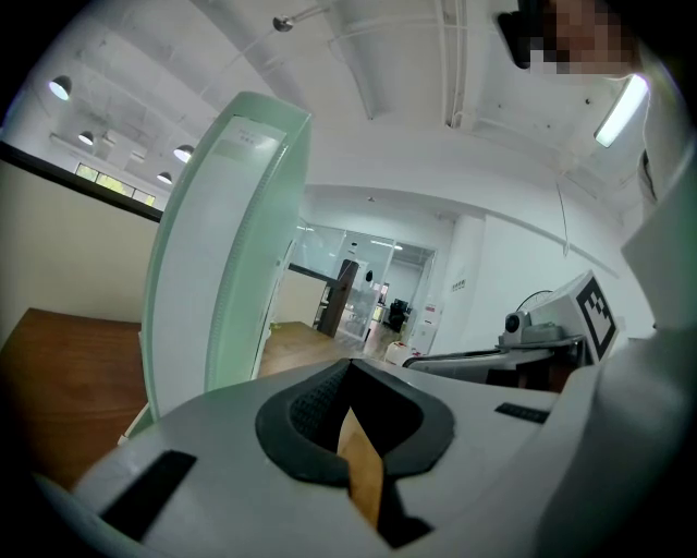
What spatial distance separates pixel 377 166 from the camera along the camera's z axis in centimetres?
171.9

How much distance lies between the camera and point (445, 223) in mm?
3189

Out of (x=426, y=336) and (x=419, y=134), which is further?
(x=426, y=336)

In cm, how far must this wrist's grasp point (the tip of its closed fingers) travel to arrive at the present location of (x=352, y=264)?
161.4

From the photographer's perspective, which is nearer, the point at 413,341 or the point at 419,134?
the point at 419,134

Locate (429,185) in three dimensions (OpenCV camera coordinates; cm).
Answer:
(83.5, -96.8, 148.7)

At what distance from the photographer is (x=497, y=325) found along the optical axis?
3.731ft

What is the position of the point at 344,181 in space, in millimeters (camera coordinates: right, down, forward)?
(-61, -1178, 1826)

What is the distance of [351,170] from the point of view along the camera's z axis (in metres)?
1.825

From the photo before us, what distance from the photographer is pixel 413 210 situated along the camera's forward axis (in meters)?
3.454

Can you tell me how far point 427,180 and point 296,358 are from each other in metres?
1.927

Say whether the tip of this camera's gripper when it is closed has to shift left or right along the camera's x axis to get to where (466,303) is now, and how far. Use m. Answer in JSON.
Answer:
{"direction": "right", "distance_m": 1.153}

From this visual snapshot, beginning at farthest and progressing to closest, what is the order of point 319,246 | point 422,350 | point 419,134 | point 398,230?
1. point 319,246
2. point 398,230
3. point 422,350
4. point 419,134

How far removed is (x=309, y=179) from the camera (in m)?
2.029

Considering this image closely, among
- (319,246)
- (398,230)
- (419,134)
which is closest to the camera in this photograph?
(419,134)

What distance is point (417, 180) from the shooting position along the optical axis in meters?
1.535

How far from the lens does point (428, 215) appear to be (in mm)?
3340

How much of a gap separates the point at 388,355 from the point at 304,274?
6.054 ft

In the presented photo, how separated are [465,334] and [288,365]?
148.1cm

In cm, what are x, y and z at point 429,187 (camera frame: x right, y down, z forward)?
(82.9, -93.9, 148.3)

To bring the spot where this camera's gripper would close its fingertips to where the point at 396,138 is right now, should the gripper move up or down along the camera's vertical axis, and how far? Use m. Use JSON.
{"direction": "up", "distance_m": 1.849}

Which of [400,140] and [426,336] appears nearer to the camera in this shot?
[400,140]

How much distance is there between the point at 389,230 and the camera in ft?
11.708

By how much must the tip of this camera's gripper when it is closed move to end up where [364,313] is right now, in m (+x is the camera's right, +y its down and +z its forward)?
(0.308, 0.705, 3.384)

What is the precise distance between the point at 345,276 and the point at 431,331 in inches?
65.56

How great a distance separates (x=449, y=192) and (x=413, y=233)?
202.2 cm

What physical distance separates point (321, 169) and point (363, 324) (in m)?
2.968
